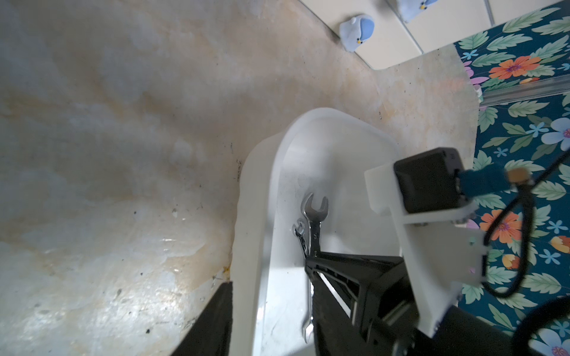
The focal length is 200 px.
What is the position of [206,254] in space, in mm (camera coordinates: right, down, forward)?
(-53, 53, 151)

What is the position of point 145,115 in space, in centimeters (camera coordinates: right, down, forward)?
(-8.2, -3.7, 12.5)

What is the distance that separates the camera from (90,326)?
0.375ft

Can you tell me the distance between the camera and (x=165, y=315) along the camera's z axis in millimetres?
137

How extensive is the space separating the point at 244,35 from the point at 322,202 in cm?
15.8

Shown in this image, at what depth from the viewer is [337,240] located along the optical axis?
218 millimetres

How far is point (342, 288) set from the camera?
150mm

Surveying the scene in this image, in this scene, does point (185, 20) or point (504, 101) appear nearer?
point (185, 20)

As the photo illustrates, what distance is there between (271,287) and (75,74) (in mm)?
193

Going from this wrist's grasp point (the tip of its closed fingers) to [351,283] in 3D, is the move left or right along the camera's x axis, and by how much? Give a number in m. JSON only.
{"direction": "right", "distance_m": 0.054}

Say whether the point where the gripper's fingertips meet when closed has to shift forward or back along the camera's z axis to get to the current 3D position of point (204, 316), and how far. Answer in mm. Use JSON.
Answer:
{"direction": "back", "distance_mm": 28}

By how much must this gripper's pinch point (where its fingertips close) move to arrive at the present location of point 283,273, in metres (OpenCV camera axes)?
(0.007, 0.033, 0.092)

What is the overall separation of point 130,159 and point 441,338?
0.20 meters

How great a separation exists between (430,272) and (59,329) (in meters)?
0.20

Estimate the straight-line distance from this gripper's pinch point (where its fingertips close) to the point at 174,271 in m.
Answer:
0.08

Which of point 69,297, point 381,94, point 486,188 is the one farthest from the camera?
point 381,94

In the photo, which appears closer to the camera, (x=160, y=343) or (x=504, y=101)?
(x=160, y=343)

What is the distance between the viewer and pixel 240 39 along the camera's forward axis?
6.23 inches

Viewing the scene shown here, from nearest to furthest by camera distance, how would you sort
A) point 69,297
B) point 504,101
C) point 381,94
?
1. point 69,297
2. point 381,94
3. point 504,101

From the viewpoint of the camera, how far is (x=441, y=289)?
0.11 metres

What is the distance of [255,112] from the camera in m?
0.17

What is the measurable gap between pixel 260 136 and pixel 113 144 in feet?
0.33

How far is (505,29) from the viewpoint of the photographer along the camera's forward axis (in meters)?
0.44

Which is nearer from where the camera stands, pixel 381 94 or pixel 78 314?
pixel 78 314

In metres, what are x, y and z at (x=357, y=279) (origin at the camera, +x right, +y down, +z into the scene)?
(0.056, 0.065, 0.137)

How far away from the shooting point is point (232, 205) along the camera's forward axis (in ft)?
0.53
